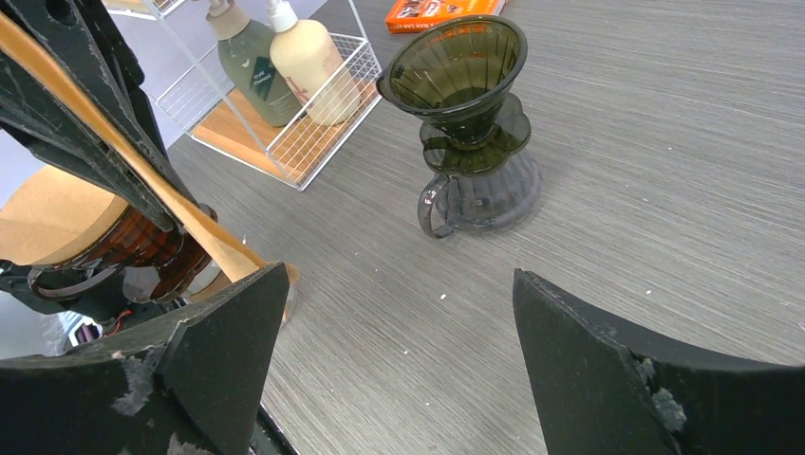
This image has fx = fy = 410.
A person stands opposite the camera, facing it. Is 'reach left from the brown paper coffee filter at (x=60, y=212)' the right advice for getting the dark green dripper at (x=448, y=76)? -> Yes.
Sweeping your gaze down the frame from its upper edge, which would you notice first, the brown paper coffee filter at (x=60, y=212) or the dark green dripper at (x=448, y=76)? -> The dark green dripper.
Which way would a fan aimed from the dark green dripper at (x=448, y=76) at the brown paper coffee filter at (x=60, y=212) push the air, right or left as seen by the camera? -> Left.
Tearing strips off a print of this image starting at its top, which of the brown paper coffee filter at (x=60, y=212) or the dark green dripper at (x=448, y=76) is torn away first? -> The dark green dripper.
